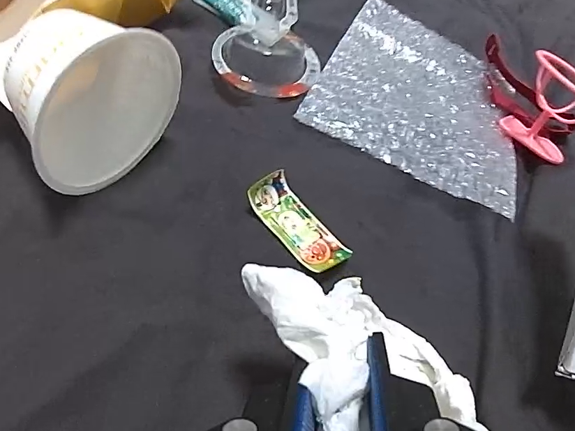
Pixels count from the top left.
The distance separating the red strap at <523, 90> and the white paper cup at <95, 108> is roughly 278 millimeters.
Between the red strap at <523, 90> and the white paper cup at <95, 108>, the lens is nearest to the white paper cup.
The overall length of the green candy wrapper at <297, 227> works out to 51 millimeters.
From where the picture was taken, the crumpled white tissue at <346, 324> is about 120 millimeters away.
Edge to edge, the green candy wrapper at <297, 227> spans 19 millimeters.
